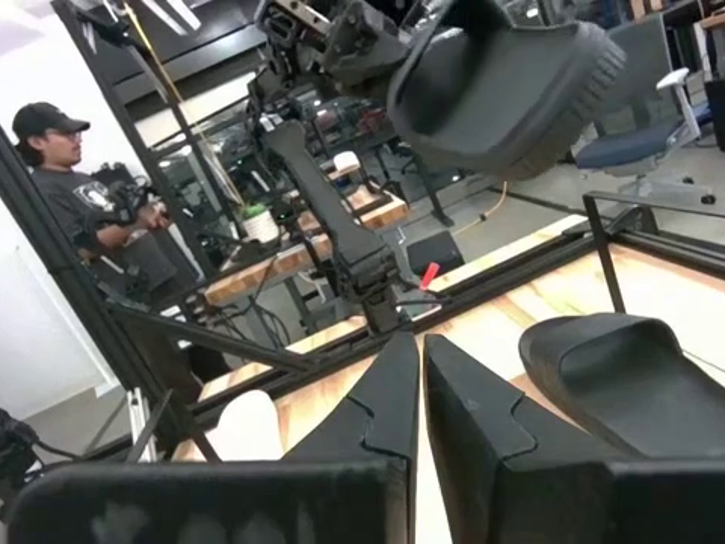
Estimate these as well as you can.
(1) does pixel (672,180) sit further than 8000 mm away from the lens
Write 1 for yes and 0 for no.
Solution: 0
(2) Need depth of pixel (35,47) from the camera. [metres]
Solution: about 3.34 m
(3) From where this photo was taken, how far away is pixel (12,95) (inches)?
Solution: about 134 in
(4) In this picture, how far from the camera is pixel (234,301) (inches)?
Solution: about 69 in
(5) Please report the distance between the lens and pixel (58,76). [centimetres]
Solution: about 339 cm
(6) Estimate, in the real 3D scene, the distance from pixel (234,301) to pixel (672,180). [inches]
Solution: about 115 in
